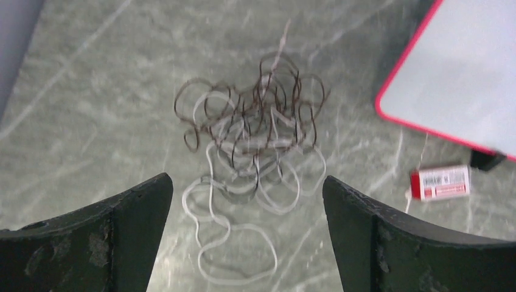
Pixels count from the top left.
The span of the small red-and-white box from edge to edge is 1.5 inches.
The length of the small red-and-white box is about 3.0 inches.
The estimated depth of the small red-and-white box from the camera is 13.1 inches.
